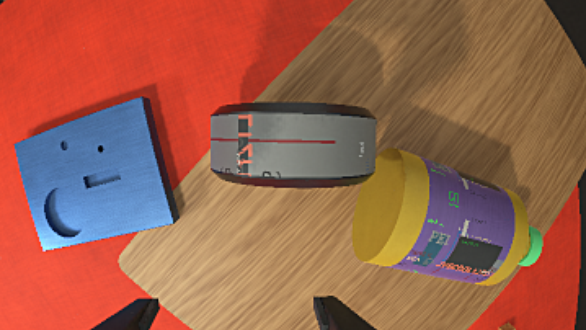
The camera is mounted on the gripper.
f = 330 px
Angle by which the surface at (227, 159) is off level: 48°
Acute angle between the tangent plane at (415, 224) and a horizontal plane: 1°
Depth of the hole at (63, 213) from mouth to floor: 0.6 cm
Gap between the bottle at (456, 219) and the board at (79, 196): 11.4 cm
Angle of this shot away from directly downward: 8°
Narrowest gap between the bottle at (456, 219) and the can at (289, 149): 1.3 cm
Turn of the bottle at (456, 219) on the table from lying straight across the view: 16°
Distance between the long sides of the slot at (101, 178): 0.8 cm
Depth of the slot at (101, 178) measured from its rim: 0.5 cm
